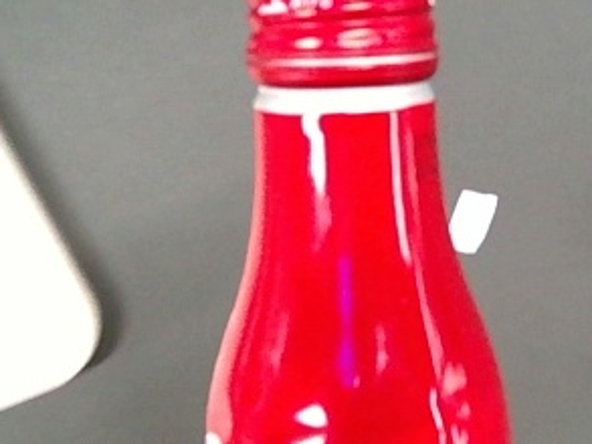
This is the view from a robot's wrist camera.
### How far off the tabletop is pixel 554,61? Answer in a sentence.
Relative to the tabletop, the height of pixel 554,61 is 0.0 centimeters.

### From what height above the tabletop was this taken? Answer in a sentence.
The camera is 35.4 centimeters above the tabletop.

